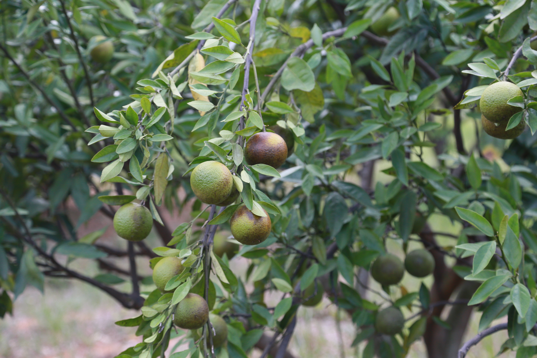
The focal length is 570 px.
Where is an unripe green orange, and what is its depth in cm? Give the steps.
Location: (211, 182)
Endpoints: (199, 164), (223, 200)
Apparent size = √((223 − 199)² + (200 − 164)²) = 43 px
True size ≈ 5.6 cm
Distance from the camera = focal length × true size ÷ apparent size = 570 × 5.6 ÷ 43 = 74.2 cm
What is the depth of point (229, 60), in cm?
80.3
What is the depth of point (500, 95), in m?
0.803
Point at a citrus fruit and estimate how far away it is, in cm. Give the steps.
Location: (266, 150)
Endpoints: (244, 148), (286, 151)
Apparent size = √((286 − 244)² + (151 − 148)²) = 42 px
True size ≈ 6.0 cm
Distance from the camera = focal length × true size ÷ apparent size = 570 × 6.0 ÷ 42 = 81.4 cm
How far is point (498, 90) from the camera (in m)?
0.805
